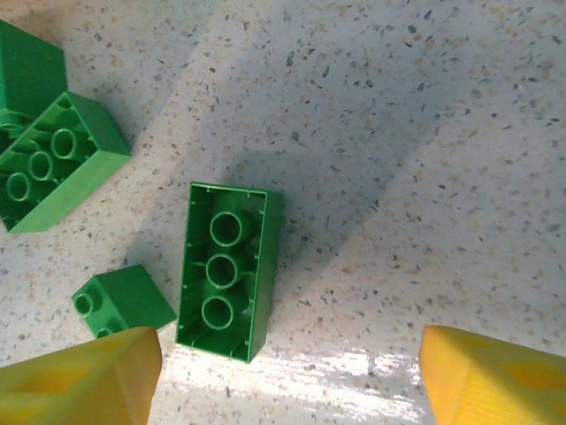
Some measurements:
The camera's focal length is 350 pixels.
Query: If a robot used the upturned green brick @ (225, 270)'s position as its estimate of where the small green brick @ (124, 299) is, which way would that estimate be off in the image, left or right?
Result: right
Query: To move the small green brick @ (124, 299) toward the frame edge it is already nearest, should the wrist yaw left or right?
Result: right
